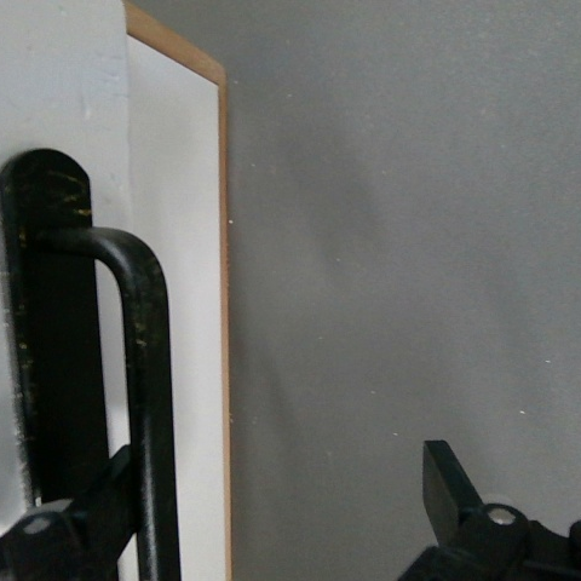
Give me the fingertip distance to the black bar handle seen at 150,398. Answer in a sentence.
The black bar handle seen at 150,398 is 64 millimetres away.
